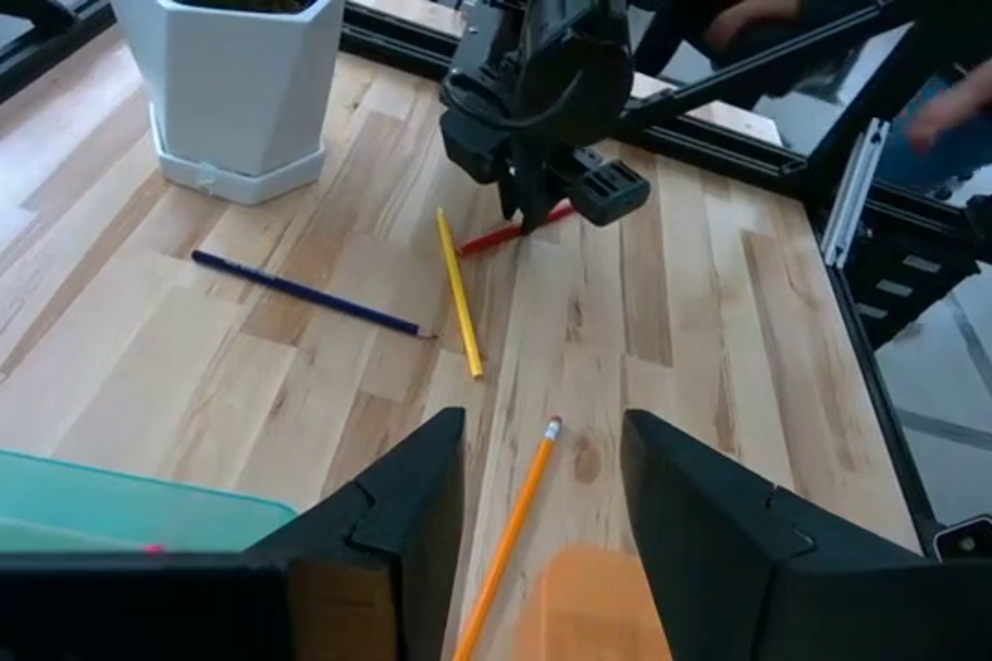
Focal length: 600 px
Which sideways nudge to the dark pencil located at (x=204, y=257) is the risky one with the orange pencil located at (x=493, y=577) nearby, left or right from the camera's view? right
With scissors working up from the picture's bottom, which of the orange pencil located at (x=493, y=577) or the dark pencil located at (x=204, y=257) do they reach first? the orange pencil
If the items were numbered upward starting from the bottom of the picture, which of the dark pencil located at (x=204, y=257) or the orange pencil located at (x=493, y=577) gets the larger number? the dark pencil
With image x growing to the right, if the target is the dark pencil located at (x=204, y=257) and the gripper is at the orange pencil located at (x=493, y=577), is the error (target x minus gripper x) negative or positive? negative
